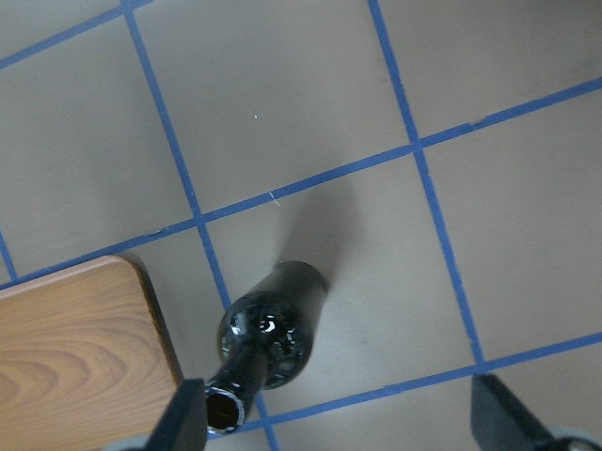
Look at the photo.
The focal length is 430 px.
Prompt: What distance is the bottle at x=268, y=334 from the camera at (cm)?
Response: Roughly 29.8 cm.

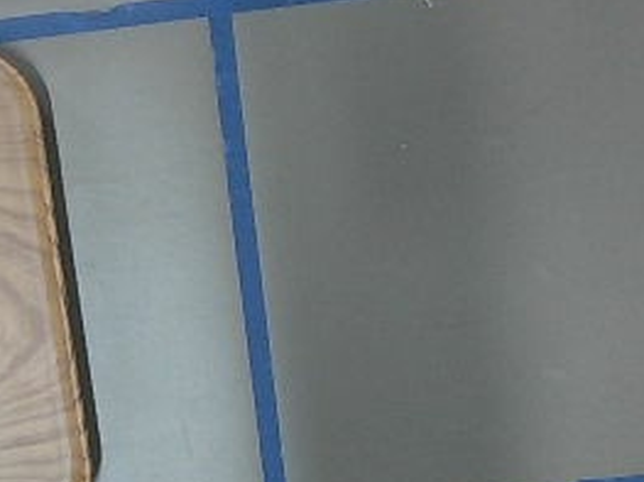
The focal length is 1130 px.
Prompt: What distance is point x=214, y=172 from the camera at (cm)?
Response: Roughly 49.5 cm.

